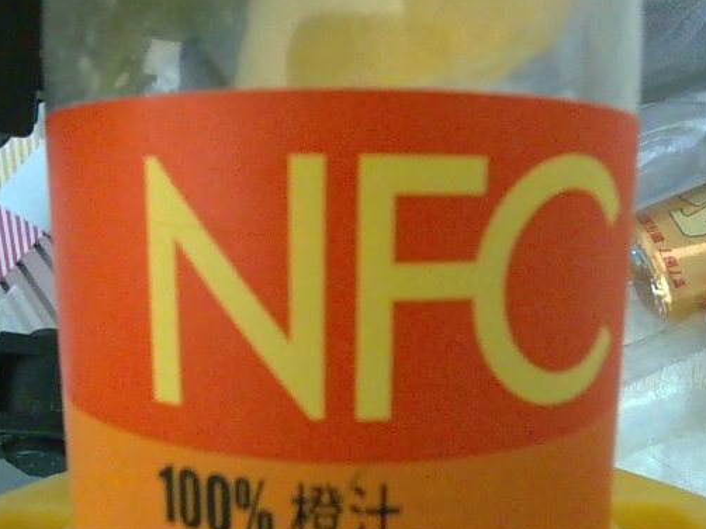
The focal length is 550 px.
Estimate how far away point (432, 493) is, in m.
0.044
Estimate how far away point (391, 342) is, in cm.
4.3
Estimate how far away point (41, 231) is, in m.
0.663
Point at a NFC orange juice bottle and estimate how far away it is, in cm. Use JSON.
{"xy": [342, 147], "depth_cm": 4.1}
